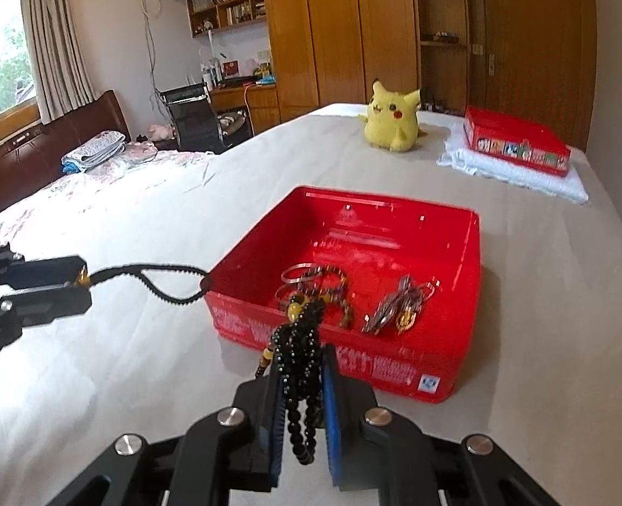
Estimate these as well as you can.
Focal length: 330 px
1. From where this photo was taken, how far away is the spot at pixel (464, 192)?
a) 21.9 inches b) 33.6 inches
a
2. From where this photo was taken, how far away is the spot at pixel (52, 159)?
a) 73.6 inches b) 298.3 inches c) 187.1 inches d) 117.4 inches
a
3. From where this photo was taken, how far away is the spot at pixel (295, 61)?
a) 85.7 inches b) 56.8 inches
a
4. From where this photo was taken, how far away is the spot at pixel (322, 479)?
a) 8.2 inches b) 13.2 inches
a
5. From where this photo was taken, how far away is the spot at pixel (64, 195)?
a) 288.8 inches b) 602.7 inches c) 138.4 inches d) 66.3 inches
d
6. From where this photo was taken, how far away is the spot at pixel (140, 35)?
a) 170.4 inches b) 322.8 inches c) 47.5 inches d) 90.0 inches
d
